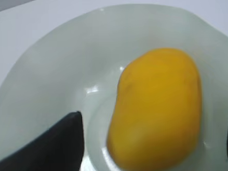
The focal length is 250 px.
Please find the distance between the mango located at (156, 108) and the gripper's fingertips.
59 millimeters
